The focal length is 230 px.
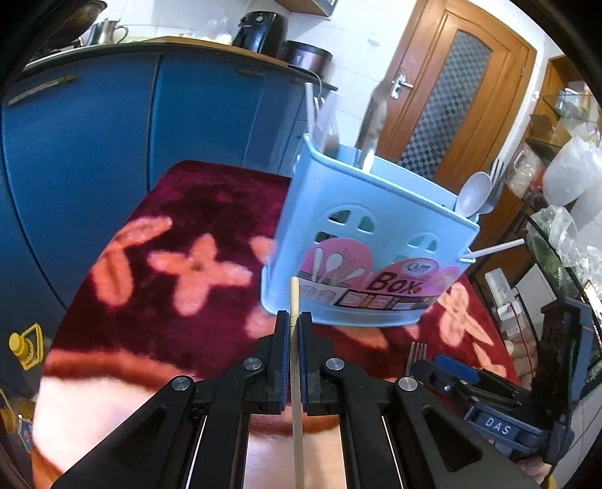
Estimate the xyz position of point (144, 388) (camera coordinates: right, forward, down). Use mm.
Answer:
(-99, 110, 85)

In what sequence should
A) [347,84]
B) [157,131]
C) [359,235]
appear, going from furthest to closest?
[347,84] > [157,131] > [359,235]

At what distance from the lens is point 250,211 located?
0.303 metres

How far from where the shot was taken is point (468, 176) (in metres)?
1.131

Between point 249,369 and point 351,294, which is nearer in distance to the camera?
point 249,369

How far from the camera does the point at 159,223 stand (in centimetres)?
23.4

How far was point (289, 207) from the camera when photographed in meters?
0.163

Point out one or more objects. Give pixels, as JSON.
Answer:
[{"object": "single chopstick", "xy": [294, 297]}]

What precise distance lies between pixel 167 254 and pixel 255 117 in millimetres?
802

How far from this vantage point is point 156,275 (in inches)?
7.31

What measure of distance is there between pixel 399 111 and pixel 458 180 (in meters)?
0.578

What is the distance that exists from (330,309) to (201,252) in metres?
0.140

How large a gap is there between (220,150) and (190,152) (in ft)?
0.491

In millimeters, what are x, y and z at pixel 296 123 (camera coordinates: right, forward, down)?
(1, 1123, -736)

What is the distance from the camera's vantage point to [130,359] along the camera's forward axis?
11.9cm

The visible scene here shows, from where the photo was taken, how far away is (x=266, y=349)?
0.289ft

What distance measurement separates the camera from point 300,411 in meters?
0.100

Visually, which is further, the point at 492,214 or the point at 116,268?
the point at 492,214
